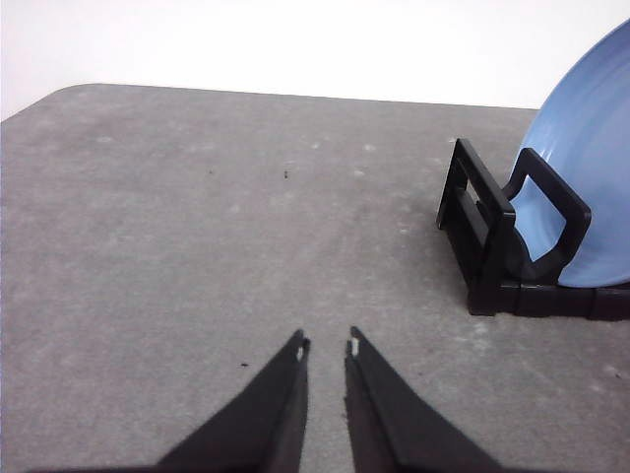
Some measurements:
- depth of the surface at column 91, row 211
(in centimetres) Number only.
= 38.3
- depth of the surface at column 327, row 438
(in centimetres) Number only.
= 22.1
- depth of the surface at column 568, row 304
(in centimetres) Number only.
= 30.0
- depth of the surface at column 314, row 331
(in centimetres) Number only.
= 28.1
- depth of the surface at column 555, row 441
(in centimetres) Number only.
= 22.7
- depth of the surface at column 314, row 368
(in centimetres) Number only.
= 25.7
